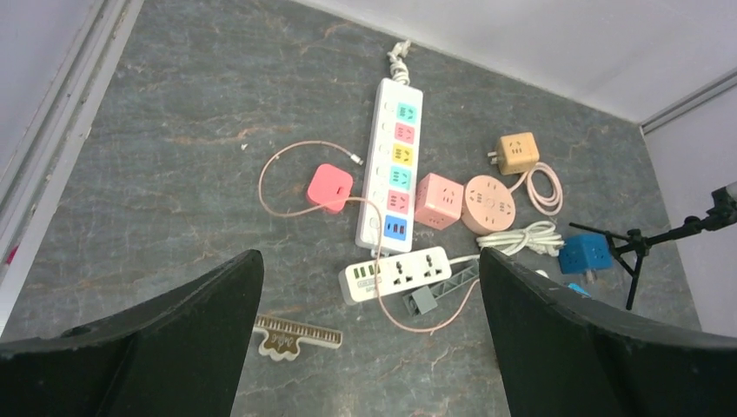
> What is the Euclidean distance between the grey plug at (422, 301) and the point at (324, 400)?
7.0 inches
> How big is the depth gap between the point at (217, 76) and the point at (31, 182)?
5.3 inches
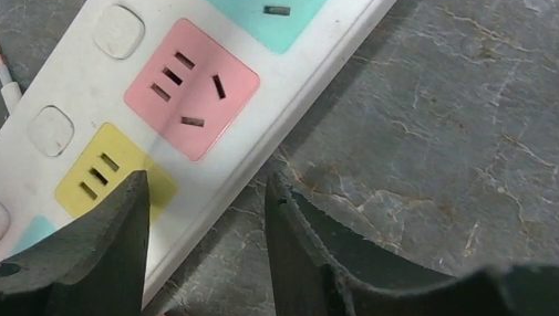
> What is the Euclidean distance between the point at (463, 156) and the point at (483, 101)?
0.7 inches
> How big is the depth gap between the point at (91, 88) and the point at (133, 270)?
1.8 inches
